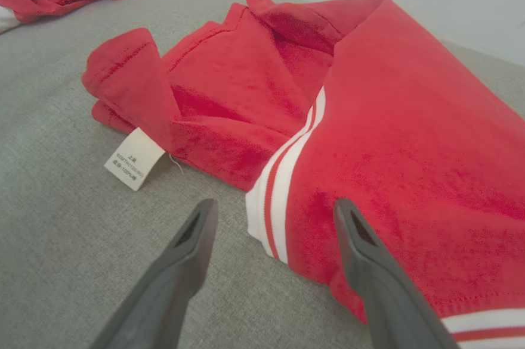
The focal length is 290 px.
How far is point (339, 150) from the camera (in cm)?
14.0
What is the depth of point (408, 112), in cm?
14.7
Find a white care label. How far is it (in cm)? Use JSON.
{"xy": [132, 161], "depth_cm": 18.3}
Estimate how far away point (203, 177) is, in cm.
18.2
